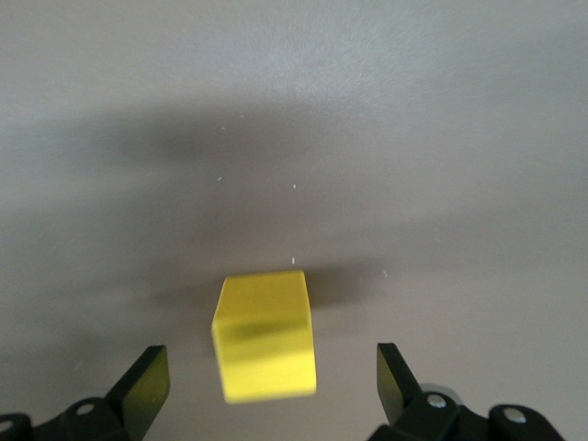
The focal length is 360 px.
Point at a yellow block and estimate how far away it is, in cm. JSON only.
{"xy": [262, 325], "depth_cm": 18.4}
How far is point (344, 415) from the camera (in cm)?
26.5
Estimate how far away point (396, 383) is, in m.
0.119
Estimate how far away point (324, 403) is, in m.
0.261
